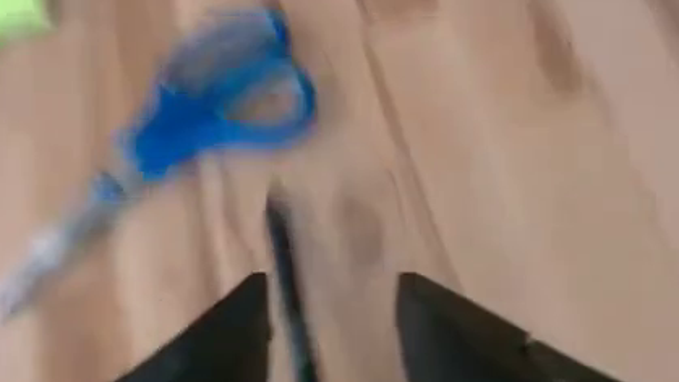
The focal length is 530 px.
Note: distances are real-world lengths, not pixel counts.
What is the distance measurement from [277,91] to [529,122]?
0.373ft

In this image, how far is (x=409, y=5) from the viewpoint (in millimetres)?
263

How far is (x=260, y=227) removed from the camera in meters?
0.230

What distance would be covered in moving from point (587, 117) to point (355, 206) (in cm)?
10.7

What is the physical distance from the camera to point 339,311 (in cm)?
21.6

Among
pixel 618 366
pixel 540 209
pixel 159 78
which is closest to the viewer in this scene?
pixel 618 366

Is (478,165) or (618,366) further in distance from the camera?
(478,165)

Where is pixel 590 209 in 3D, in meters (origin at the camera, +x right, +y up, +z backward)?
(0.103, -0.008, -0.225)

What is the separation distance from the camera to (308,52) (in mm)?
259

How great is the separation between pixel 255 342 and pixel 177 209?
0.170m

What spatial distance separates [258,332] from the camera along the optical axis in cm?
8.1

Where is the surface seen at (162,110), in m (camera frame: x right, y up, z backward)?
(-0.084, 0.038, -0.243)

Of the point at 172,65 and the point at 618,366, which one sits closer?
the point at 618,366

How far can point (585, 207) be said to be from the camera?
0.740ft

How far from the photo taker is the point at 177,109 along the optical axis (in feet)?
0.797

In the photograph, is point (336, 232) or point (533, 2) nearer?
point (336, 232)

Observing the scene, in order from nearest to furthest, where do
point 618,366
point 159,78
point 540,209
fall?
point 618,366
point 540,209
point 159,78

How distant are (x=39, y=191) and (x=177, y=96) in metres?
0.084

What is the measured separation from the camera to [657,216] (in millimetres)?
222

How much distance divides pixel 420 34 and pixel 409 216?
0.298 feet

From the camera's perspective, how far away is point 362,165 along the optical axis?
0.773 ft

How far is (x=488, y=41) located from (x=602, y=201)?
0.288 ft

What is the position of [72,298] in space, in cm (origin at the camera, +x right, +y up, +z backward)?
(-12.1, -4.9, -22.5)
